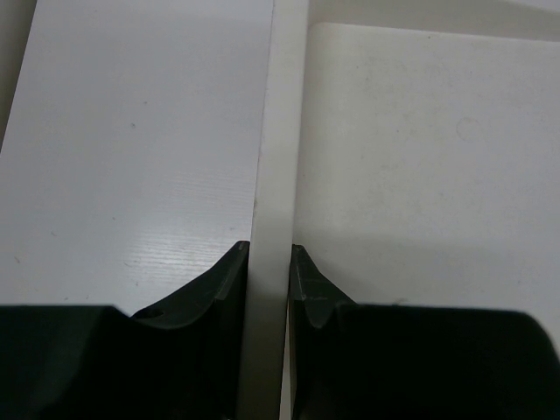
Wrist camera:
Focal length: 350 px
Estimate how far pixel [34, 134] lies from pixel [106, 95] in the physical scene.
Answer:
9.7 centimeters
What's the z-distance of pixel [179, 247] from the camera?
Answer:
39.1 centimeters
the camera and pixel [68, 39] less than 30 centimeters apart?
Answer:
no
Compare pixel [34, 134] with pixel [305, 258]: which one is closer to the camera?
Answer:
pixel [305, 258]
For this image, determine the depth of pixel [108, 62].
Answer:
43.2 centimeters
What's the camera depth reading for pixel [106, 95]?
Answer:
42.4 centimeters
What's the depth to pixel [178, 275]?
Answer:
38.5 centimeters
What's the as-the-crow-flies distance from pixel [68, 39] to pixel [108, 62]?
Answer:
6.3 centimeters
